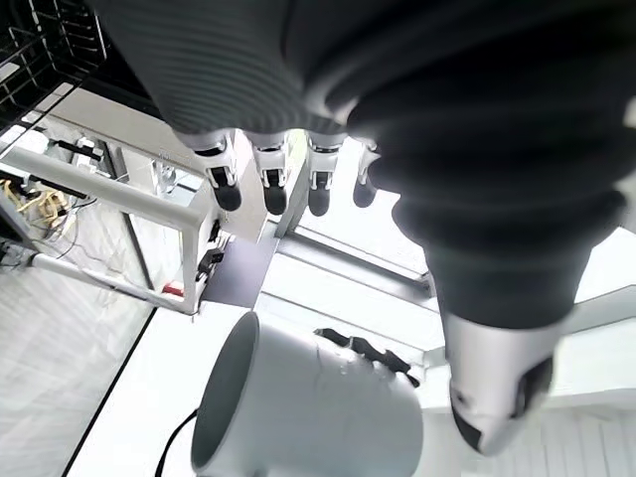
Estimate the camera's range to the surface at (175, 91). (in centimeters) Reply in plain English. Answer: From the viewpoint of this photo, the surface at (175, 91) is 8.1 cm away.
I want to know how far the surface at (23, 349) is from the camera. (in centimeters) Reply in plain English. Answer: The camera is separated from the surface at (23, 349) by 144.8 cm.
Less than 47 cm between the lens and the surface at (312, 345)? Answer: yes
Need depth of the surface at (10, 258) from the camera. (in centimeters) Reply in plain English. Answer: In this image, the depth of the surface at (10, 258) is roughly 118.0 cm.
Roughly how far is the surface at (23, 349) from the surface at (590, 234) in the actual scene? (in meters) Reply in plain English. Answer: The real-world distance between the surface at (23, 349) and the surface at (590, 234) is approximately 2.069 m.
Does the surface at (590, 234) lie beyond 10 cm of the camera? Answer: no
